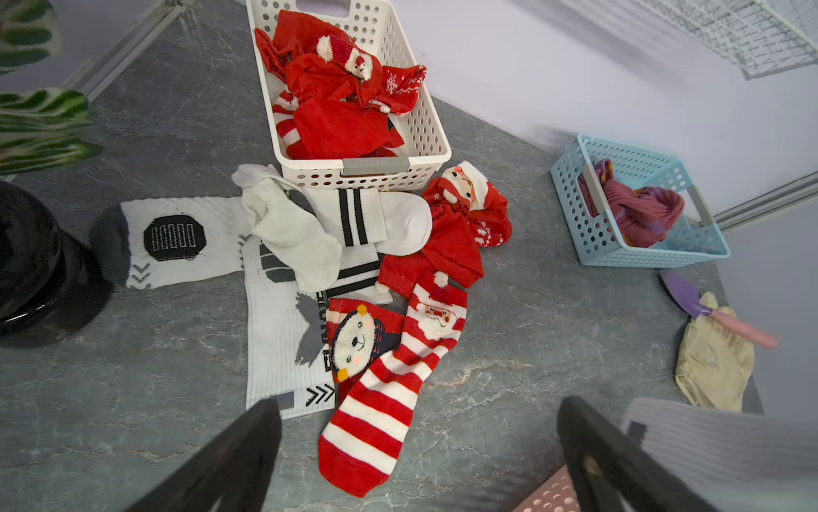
(1) distance left right from fingers to the arrow-marked white sock near (279, 346) (inches)?
Solution: 5.4 inches left
(2) Along the approach vector, what's the offset from the TCP to the arrow-marked white sock near (279, 346) (inches)?
Solution: 6.4 inches
(3) What's the forward offset of the bear-faced sock near (358, 341) from the fingertips along the tool axis (inches)?
Solution: 6.7 inches
(4) Should the end effector go left or right so it's aligned with the bear-faced sock near (358, 341)?
Solution: left
